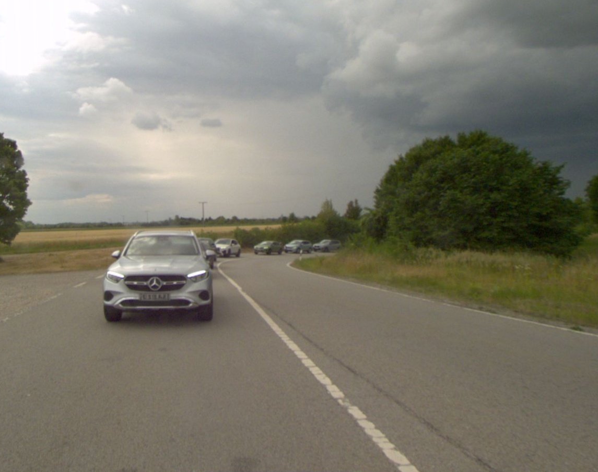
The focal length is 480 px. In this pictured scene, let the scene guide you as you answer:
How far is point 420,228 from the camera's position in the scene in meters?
27.2

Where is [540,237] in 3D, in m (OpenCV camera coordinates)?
(11.60, 0.08, 27.08)

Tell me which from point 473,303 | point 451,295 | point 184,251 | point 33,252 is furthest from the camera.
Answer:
point 33,252

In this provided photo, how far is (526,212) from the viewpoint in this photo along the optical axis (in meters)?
27.1

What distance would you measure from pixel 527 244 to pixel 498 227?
9.02 ft

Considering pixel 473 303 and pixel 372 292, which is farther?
pixel 372 292

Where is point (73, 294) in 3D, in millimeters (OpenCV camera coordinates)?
(-6277, 1639, 12152)

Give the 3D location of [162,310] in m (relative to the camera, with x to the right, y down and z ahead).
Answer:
(-2.21, 1.19, 7.29)

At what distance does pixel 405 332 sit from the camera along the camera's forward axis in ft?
28.0

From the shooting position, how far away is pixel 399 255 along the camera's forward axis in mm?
25061

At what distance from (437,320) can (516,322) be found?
4.72 ft

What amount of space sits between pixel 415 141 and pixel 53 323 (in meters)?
34.4

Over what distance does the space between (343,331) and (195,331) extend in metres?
2.50

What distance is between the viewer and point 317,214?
3155 inches

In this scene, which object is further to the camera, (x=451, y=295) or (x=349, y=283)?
(x=349, y=283)

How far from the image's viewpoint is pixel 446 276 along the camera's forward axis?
19.0 meters

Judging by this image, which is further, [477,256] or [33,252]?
[33,252]

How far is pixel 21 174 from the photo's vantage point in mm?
26922

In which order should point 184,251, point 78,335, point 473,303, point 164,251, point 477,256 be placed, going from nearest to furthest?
point 78,335 → point 184,251 → point 164,251 → point 473,303 → point 477,256

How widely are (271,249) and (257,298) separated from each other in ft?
134

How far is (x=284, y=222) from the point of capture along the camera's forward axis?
234 ft

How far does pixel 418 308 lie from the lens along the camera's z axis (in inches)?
460

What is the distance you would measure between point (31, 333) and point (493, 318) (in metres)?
8.84
